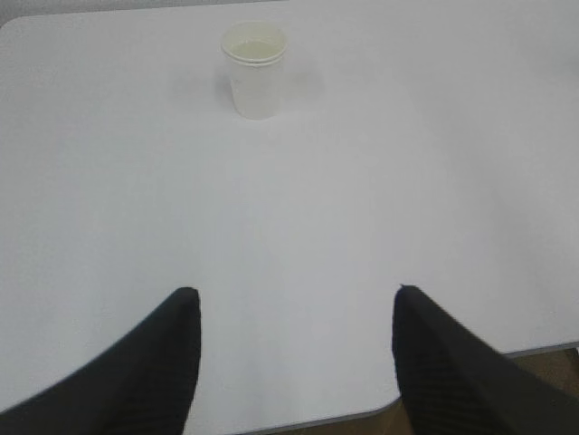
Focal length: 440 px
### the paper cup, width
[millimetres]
Roughly 57 mm

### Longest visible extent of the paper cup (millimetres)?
Roughly 104 mm

